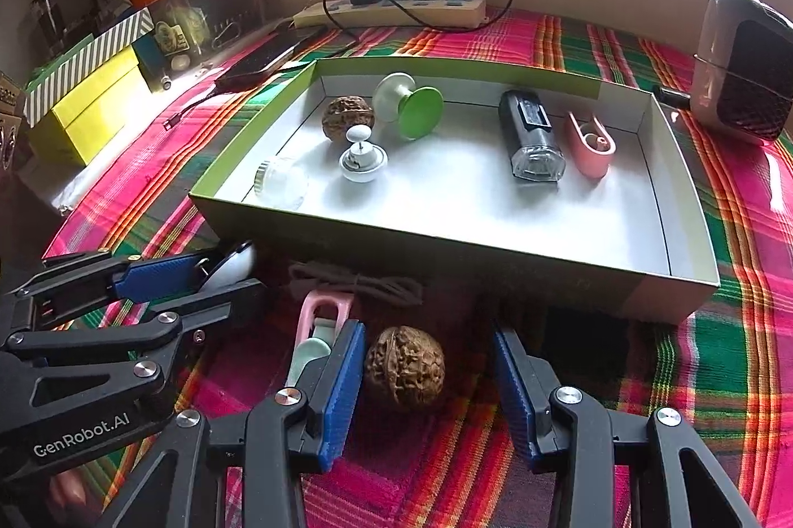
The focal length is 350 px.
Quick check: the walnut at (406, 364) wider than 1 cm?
Yep.

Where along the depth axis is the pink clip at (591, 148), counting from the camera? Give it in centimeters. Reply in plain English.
The range from the camera to the pink clip at (591, 148) is 16.8 cm.

